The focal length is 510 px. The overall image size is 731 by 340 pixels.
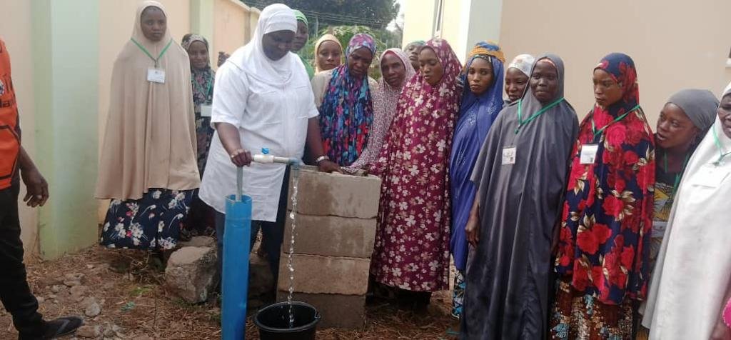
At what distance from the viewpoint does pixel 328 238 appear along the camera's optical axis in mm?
2855

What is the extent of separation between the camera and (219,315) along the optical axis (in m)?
3.11

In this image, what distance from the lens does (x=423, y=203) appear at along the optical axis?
118 inches

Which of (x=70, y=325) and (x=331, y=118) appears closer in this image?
(x=70, y=325)

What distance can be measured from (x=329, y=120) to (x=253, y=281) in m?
1.17

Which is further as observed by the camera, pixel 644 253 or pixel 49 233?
pixel 49 233

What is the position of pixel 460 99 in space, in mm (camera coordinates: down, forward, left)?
(-418, 3047, -567)

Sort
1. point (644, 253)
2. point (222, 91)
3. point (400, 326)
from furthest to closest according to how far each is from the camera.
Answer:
1. point (400, 326)
2. point (222, 91)
3. point (644, 253)

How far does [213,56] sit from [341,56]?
5553 millimetres

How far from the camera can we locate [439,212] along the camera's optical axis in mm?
3023

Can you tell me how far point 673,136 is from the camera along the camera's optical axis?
2.19 metres

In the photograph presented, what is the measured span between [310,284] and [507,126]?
1383 millimetres

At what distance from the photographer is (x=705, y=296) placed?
1.86m

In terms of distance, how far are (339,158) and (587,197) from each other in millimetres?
1493

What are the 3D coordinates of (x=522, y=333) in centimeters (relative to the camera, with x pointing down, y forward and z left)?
(79, 247, -75)

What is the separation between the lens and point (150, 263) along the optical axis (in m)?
3.74

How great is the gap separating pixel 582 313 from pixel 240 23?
33.6 feet

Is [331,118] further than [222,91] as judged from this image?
Yes

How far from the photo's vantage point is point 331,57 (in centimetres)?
393

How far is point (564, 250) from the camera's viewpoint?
2.35 metres

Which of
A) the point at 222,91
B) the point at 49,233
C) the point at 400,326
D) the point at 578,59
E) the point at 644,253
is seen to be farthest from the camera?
the point at 578,59

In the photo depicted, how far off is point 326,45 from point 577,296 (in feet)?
8.36

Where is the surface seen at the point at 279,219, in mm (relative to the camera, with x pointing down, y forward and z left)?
(295, 3047, 512)
